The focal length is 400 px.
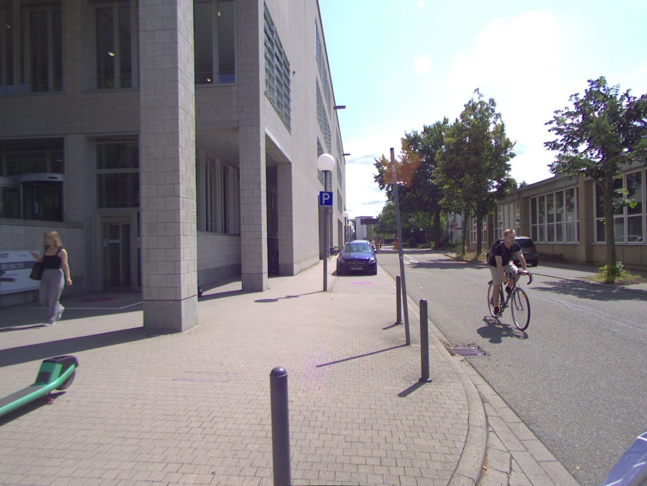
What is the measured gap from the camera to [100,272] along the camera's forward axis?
12.8m

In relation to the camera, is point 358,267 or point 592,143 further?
point 358,267

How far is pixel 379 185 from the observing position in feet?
199

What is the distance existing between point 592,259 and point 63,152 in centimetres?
2343

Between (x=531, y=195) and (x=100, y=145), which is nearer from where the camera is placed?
(x=100, y=145)

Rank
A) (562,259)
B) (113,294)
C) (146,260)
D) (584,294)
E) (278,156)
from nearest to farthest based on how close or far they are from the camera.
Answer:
(146,260)
(584,294)
(113,294)
(278,156)
(562,259)

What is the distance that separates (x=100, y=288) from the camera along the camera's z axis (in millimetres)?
12750

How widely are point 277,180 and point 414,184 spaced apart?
46.5 m

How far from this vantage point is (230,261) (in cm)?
1711

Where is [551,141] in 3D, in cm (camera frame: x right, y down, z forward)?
(841, -362, 1469)

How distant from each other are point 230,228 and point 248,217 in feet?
19.5

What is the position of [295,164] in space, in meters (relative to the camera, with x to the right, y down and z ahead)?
(-1.30, -3.48, 18.48)

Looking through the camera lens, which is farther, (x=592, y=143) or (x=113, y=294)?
(x=592, y=143)

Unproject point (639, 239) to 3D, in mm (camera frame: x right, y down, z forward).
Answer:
(13788, -164, 17349)

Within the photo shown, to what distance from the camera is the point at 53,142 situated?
42.6 ft

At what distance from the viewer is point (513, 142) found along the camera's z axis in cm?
2627

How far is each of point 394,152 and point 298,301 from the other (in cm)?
465

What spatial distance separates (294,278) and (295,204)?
3.83 meters

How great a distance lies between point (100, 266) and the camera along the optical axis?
12.8 m

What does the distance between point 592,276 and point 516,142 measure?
14.5 m

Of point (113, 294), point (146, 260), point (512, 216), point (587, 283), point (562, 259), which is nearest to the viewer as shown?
point (146, 260)

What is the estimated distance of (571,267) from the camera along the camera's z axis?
750 inches

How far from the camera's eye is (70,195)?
1231 cm
